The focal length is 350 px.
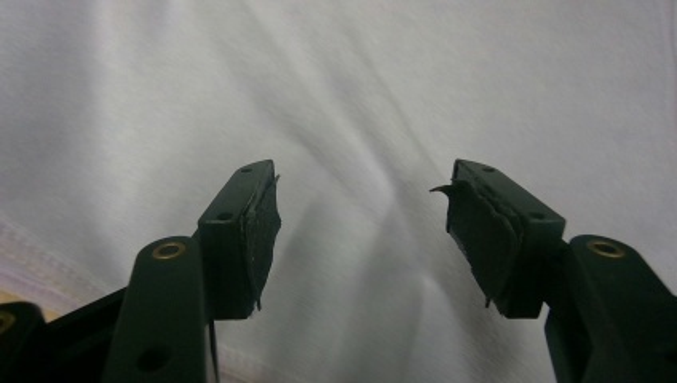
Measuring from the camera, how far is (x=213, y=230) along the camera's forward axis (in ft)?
0.248

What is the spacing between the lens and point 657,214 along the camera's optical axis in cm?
16.8

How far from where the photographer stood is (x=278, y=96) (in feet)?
0.573

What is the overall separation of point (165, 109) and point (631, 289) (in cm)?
18.2

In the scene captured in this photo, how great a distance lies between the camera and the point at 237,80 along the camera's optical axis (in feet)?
0.579

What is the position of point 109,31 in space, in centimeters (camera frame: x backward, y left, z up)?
(-17.9, 12.0, 8.4)

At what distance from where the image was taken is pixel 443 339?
0.451ft

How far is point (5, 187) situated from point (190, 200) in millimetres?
75

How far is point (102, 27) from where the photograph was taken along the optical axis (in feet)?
0.589

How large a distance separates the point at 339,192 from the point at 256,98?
0.213 ft

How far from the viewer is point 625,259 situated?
6.9 centimetres

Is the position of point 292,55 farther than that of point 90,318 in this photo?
Yes

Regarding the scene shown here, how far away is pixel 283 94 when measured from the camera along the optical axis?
17.5 cm

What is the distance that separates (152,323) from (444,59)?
0.195 meters

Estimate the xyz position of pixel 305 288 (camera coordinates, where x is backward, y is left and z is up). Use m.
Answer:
(-0.143, 0.014, -0.040)

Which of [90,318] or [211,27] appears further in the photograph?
[211,27]

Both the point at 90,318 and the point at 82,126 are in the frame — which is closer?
the point at 90,318

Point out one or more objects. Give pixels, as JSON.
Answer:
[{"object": "towel", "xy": [360, 120]}]
